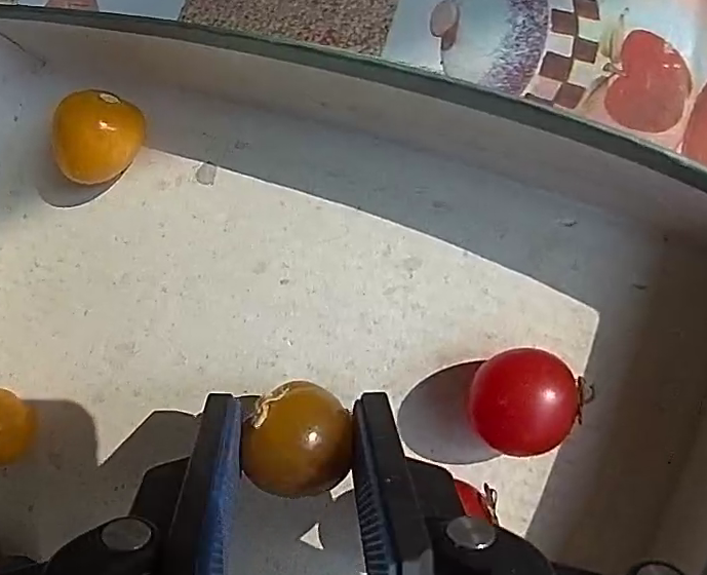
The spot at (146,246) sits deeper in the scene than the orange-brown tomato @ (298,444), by 39 millimeters.
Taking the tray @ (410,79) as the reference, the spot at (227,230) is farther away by 37 millimeters.
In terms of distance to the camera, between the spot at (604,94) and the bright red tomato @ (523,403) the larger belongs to the spot at (604,94).
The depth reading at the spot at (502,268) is 136 millimeters.
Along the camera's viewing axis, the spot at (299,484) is 117 millimeters out.
